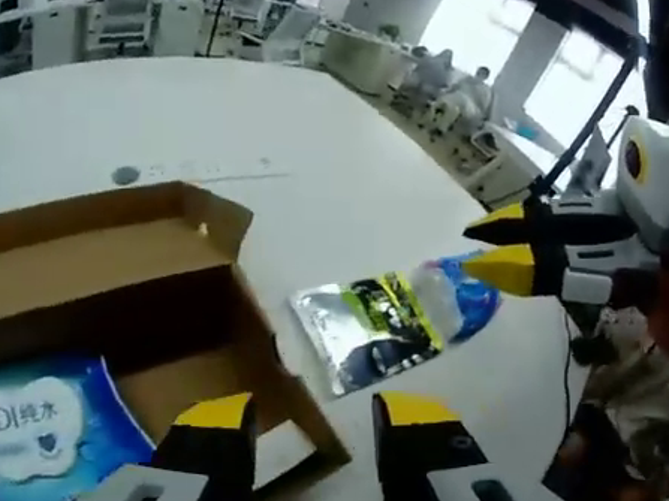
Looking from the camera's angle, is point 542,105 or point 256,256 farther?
point 542,105

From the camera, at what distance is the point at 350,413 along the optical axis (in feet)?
0.846

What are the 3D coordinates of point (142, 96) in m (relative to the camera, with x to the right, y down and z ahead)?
(-0.378, -0.312, 0.492)

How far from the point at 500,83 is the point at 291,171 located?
4.812 m

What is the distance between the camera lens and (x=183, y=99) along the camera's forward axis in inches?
20.82

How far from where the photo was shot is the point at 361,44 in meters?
3.478

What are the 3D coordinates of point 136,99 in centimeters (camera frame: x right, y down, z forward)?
(-38.1, -29.9, 47.7)

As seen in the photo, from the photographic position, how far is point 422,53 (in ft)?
12.366

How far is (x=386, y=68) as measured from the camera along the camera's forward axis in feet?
12.056

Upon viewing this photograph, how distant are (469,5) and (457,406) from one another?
226.09 inches

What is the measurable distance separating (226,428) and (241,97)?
684 millimetres

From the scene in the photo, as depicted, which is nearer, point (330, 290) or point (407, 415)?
point (407, 415)

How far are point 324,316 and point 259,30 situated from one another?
5.009 metres

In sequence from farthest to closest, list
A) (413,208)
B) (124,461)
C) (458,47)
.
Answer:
(458,47), (413,208), (124,461)

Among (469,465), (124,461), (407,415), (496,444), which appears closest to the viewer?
(469,465)

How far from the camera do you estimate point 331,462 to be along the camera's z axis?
0.151 metres

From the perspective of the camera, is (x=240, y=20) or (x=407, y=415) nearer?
(x=407, y=415)

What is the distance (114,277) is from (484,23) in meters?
5.580

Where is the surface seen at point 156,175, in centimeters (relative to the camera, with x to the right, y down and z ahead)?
(-23.4, -10.0, 36.2)

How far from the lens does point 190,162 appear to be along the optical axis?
406mm

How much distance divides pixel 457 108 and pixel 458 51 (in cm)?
191.3

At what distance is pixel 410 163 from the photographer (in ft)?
2.251

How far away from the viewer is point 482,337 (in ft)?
1.280
